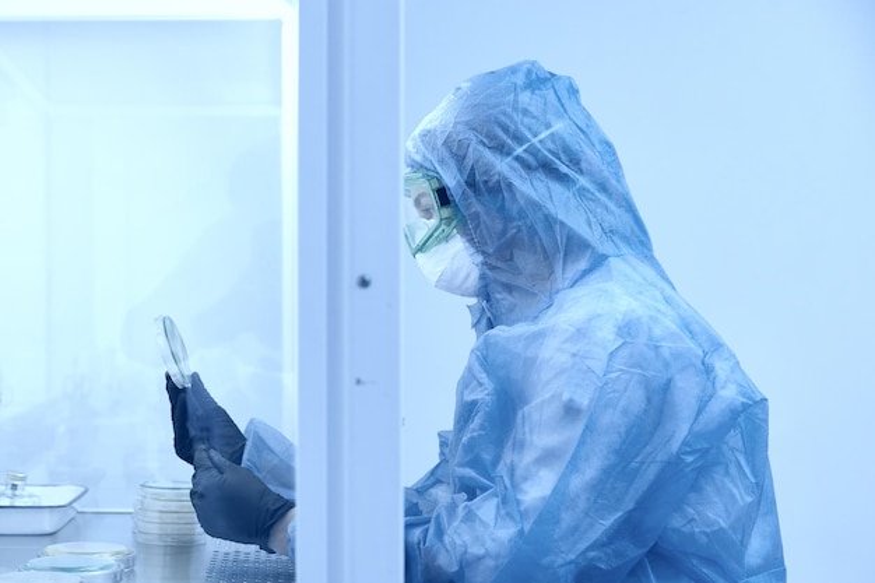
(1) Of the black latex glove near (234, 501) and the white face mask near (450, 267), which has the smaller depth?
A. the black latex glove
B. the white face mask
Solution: A.
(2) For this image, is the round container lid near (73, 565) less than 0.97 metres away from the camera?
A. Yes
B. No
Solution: B.
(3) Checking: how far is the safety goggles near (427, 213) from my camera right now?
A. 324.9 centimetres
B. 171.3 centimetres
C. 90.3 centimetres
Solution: B.
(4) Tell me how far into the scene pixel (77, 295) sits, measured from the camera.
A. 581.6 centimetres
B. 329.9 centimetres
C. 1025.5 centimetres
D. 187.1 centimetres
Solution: D.
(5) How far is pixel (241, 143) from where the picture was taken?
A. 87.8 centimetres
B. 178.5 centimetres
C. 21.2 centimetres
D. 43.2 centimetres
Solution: B.
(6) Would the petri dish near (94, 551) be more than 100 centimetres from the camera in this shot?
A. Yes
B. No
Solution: A.
